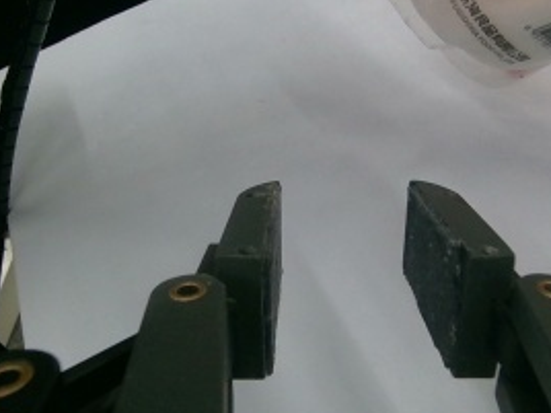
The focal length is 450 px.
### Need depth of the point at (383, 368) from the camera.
16.4 cm.

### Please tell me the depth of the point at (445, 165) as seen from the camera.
20.8 cm.

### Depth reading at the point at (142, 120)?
28.9 cm.

